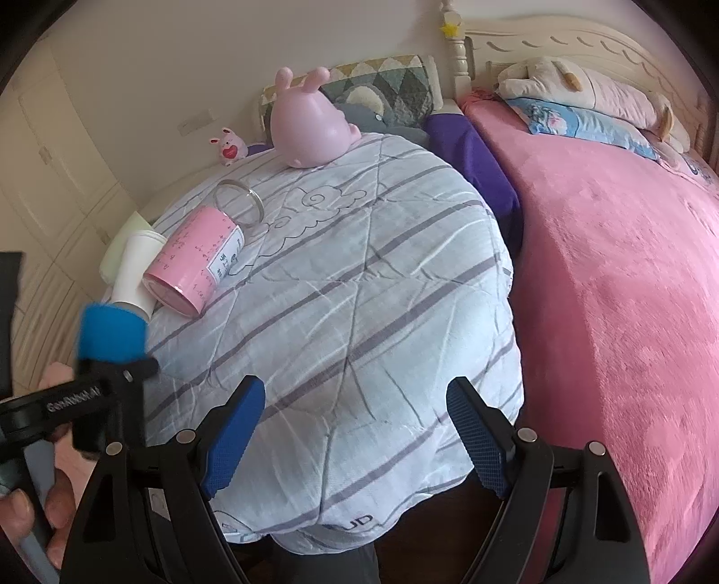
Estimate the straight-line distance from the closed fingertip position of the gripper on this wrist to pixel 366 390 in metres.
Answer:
0.028

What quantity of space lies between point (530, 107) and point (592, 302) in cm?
73.1

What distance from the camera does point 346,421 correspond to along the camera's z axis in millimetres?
147

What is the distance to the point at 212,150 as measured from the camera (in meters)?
1.224

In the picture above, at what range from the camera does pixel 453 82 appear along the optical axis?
785mm

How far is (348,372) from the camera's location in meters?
0.162

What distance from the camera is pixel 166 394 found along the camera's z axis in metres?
0.186

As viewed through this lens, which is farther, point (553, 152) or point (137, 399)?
point (553, 152)

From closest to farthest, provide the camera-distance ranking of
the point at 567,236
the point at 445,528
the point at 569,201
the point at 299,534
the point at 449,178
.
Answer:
the point at 299,534 → the point at 449,178 → the point at 567,236 → the point at 569,201 → the point at 445,528

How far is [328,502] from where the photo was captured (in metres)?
0.128

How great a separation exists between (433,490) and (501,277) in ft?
0.690

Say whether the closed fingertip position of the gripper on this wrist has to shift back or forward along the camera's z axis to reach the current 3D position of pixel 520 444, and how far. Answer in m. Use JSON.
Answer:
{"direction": "back", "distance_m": 0.063}

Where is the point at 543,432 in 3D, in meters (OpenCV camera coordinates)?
(0.323, 0.213, 0.357)

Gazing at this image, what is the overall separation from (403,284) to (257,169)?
1.171ft

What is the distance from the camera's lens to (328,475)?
0.133m

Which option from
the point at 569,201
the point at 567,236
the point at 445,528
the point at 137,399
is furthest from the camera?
the point at 445,528

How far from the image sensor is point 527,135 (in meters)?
0.575

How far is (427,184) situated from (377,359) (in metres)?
0.194

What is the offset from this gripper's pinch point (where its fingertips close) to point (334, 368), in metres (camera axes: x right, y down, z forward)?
(-0.013, 0.000, 0.037)

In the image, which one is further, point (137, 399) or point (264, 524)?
point (137, 399)

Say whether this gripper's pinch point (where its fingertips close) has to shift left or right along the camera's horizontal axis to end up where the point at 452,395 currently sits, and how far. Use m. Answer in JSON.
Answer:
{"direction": "right", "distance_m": 0.040}

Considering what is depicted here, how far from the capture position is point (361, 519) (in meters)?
0.136

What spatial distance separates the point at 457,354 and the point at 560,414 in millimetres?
324

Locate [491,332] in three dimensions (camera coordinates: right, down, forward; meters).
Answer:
(0.097, 0.017, 0.180)

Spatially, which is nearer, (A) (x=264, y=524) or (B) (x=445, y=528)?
(A) (x=264, y=524)

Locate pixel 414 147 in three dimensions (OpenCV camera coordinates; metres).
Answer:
(0.082, -0.217, 0.323)

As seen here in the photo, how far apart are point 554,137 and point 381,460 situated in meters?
0.942
